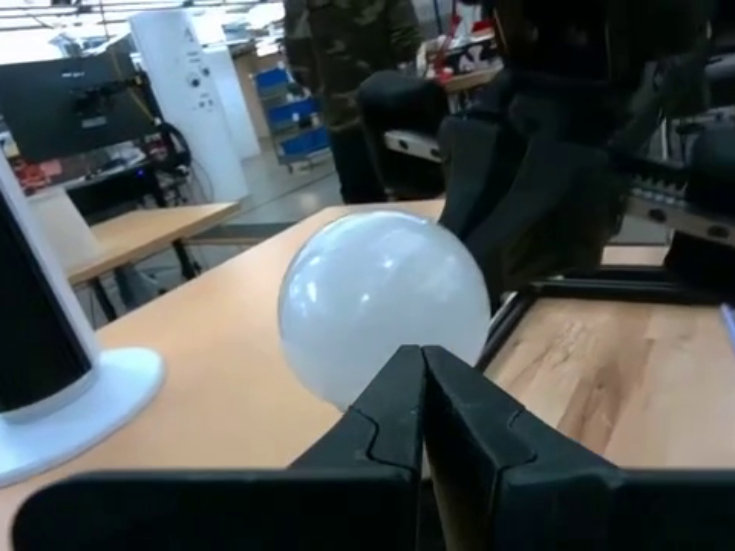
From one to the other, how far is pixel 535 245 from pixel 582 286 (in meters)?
0.524

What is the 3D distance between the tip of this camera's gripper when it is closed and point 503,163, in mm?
114

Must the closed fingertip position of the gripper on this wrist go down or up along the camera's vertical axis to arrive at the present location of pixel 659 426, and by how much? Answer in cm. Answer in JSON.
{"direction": "down", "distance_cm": 11.3}

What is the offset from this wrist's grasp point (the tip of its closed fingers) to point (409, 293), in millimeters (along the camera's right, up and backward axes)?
(-1, 16, -18)

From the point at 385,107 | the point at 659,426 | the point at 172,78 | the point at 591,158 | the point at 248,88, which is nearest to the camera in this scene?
the point at 591,158

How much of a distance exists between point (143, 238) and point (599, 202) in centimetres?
161.4

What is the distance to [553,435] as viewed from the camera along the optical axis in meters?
0.065

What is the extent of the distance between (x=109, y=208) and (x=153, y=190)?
24.1 centimetres

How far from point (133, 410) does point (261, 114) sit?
538.2cm

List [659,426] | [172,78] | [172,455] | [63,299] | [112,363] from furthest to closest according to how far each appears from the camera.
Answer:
[172,78], [112,363], [63,299], [172,455], [659,426]

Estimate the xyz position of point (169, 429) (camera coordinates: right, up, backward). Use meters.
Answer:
(-0.242, -0.188, -0.608)

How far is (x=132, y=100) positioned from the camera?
93.75 inches

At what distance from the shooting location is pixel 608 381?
0.496m

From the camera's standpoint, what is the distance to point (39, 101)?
7.232 feet

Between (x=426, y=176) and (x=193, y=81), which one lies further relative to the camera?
(x=193, y=81)

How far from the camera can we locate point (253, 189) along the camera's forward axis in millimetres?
5099

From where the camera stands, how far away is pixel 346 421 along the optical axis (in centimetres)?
7.0

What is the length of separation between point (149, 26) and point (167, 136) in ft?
7.821

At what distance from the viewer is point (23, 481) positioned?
1.903ft

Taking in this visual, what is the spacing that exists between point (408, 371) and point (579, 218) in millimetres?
125

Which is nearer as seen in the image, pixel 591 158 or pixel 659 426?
pixel 591 158

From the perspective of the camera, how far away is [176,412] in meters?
0.641

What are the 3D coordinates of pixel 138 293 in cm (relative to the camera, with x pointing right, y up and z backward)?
(-90.5, -7.0, -197.3)

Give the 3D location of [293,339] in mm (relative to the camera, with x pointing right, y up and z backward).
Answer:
(-20, -17, -133)

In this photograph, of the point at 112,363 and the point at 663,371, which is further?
the point at 112,363

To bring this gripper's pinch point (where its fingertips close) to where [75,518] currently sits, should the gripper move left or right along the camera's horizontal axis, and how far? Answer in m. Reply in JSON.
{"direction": "left", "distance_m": 0.032}

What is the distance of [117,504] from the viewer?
1.34 inches
